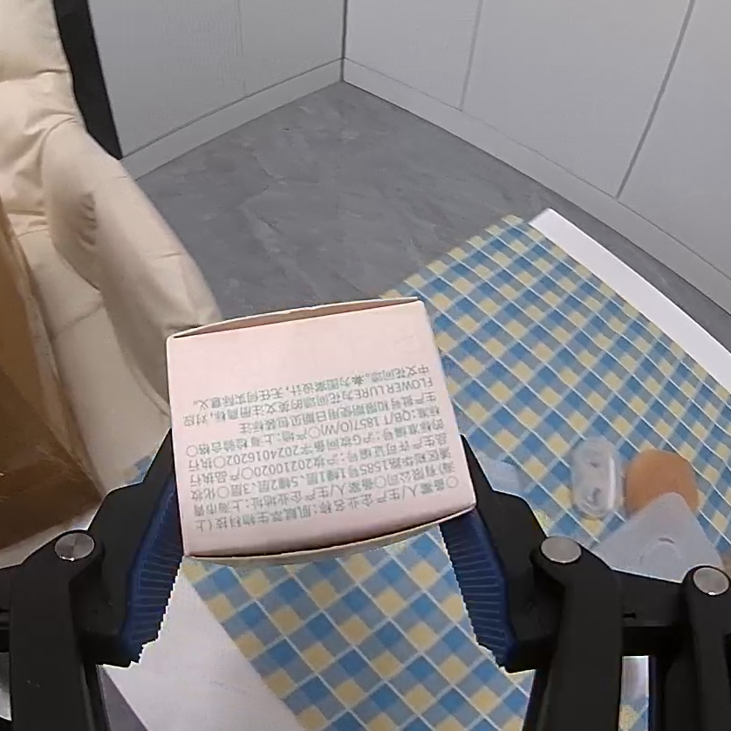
the on-screen vertical direction for getting the blue-and-yellow checked cloth at pixel x=364, y=643 to the small grey oval case at pixel x=597, y=489 is up
In the photo, the box at pixel x=316, y=434 appears, relative to the small grey oval case at pixel x=597, y=489, more to the left.
depth from camera, the small grey oval case at pixel x=597, y=489 vs the box at pixel x=316, y=434: farther
Pushing the blue-and-yellow checked cloth at pixel x=364, y=643 to the box at pixel x=316, y=434 moves it, in depth from the camera, closer
Carrying the small grey oval case at pixel x=597, y=489 to the blue-and-yellow checked cloth at pixel x=364, y=643 means a horizontal move to the left in the frame.
The way the blue-and-yellow checked cloth at pixel x=364, y=643 must go, vertically in the frame, to land at the box at pixel x=316, y=434 is up.
